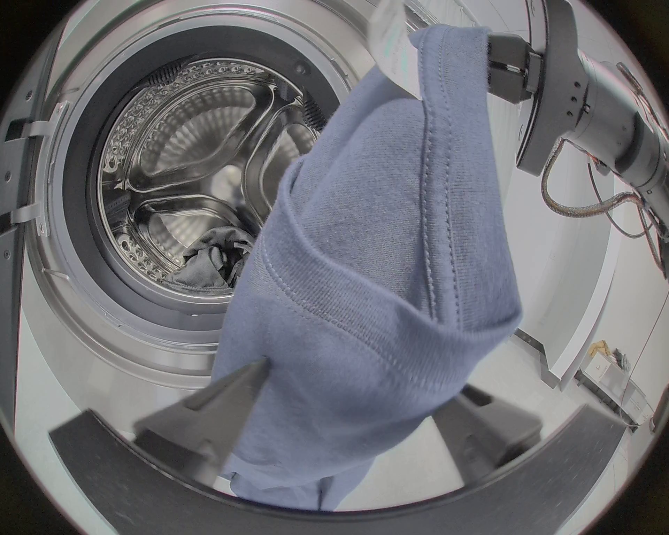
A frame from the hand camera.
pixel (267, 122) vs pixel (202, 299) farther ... pixel (267, 122)
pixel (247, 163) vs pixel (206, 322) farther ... pixel (247, 163)
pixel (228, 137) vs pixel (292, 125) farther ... pixel (292, 125)
